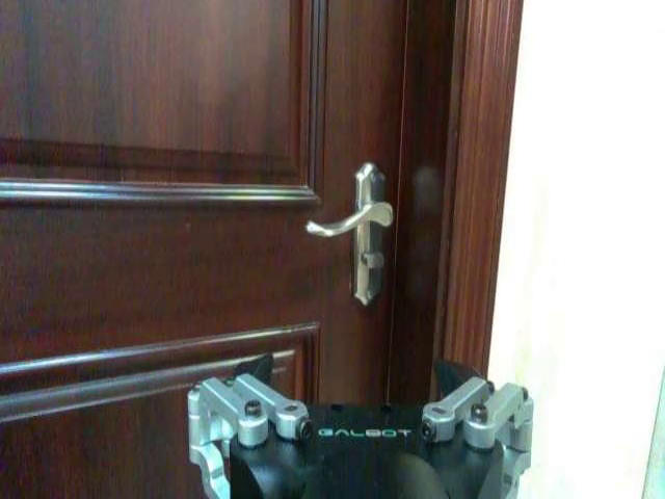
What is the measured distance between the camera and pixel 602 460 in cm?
65.1

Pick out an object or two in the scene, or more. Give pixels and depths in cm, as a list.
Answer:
- silver lever handle (358,219): 43.5 cm

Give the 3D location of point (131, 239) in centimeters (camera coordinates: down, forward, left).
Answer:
(-1.2, 38.5, 23.8)

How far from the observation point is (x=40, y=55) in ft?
1.10

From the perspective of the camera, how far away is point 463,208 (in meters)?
0.42

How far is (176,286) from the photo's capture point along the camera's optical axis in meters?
0.41

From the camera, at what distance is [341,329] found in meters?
0.51

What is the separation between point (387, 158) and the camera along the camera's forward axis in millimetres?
496

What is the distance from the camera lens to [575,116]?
1.631 ft

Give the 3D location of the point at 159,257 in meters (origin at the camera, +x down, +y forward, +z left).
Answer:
(0.003, 0.400, 0.213)

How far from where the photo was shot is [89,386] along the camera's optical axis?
1.281 ft

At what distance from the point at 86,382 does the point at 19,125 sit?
0.708 feet

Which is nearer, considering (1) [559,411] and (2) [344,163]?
(2) [344,163]

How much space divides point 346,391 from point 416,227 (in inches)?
8.63

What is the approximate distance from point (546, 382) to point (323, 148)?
1.506 feet

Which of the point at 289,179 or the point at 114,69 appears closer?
the point at 114,69

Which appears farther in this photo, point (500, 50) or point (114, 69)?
point (500, 50)

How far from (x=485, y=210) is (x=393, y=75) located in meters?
0.19
